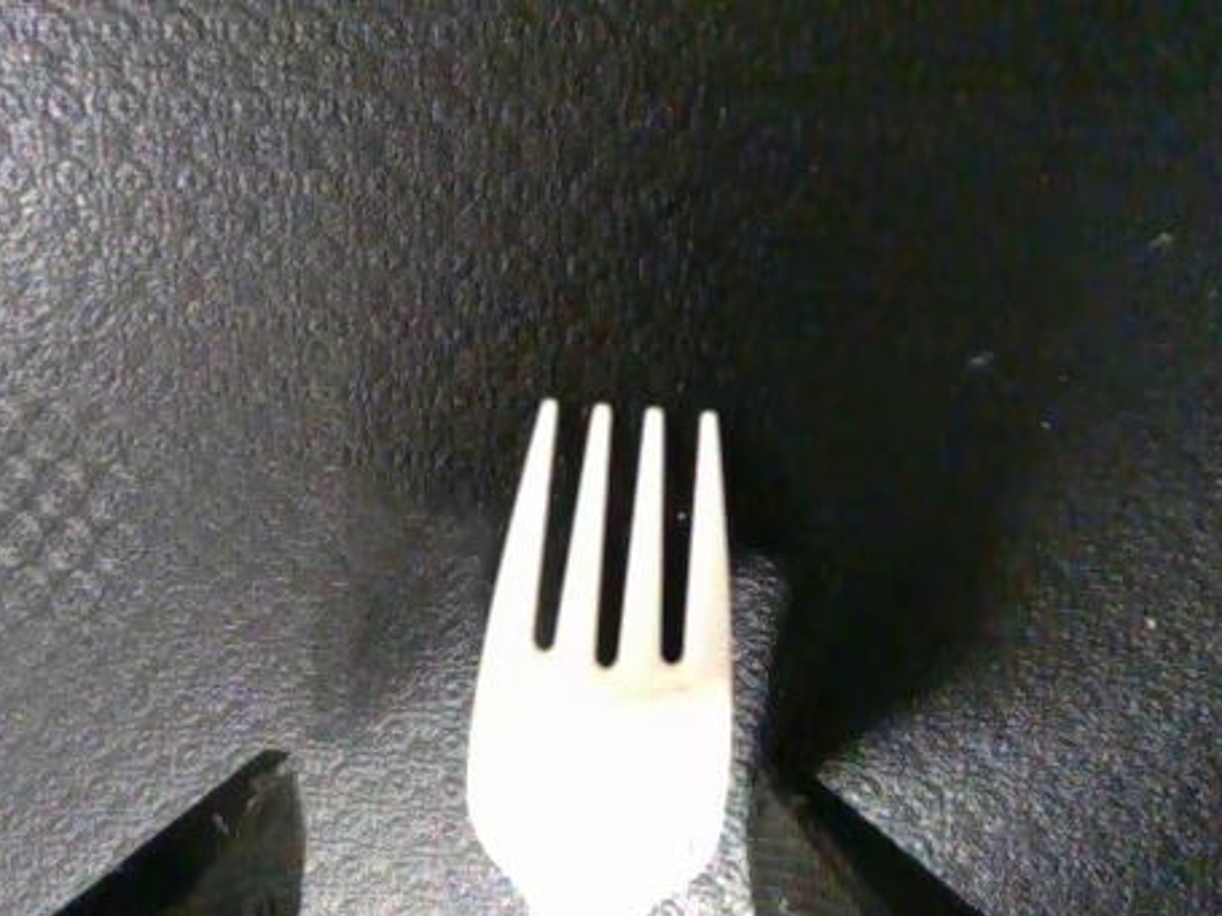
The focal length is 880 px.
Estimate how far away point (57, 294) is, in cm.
8.9
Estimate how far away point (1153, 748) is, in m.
0.09
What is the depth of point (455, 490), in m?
0.09
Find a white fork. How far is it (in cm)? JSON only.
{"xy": [602, 740], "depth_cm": 7.7}
